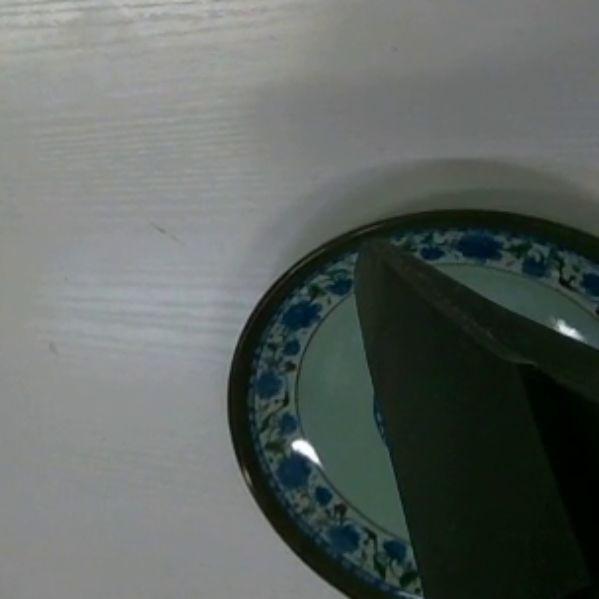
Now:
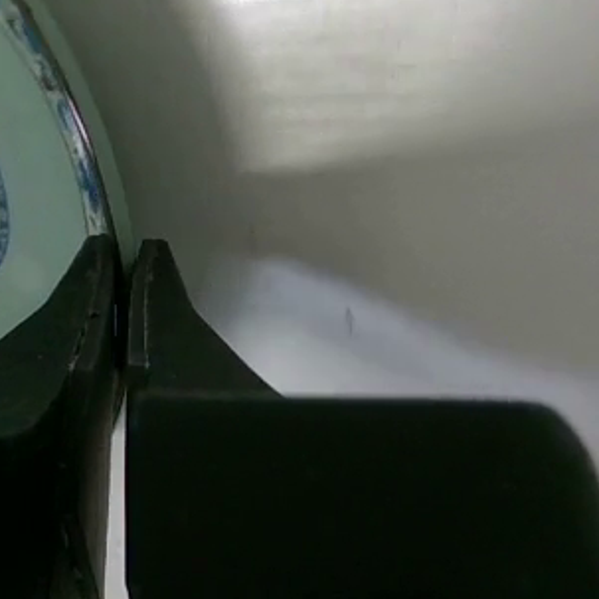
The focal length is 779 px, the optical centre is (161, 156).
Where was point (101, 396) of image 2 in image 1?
on the gripper
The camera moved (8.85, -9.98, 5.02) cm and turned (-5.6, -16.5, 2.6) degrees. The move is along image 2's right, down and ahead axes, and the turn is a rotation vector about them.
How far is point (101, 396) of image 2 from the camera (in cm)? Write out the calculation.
Match in image 1: it moves with the camera, so can't triangulate
Estimated depth ≈ 7.4 cm
